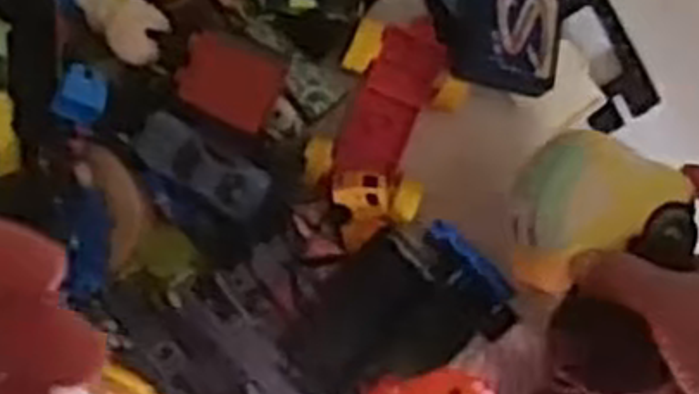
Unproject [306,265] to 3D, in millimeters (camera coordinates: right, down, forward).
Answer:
(-21, 33, 640)

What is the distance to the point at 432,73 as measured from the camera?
0.68m

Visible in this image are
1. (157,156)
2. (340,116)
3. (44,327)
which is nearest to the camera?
(44,327)

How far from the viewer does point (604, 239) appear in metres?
0.58

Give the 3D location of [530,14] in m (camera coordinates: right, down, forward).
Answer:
(0.091, -0.091, 0.661)

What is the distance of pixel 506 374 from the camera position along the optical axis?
0.67 meters

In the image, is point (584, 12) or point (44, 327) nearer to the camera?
point (44, 327)

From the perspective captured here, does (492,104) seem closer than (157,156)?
No

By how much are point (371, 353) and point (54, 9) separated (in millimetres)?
226

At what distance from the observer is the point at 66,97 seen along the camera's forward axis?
61.1 centimetres

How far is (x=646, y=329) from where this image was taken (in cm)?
54.6

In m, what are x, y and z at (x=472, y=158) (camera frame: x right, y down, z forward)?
(0.065, -0.020, 0.695)

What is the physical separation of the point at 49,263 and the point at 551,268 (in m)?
0.36

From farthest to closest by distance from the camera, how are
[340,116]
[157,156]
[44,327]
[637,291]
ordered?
[340,116], [157,156], [637,291], [44,327]

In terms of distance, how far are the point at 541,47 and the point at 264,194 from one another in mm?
160

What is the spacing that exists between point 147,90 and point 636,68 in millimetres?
265

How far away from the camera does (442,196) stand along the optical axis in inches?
27.56

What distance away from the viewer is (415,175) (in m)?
0.70

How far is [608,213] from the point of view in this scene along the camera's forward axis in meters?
0.58

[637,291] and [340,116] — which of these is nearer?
[637,291]

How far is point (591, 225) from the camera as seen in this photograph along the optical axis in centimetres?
57.9

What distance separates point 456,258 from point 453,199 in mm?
45

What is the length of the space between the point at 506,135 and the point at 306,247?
127mm
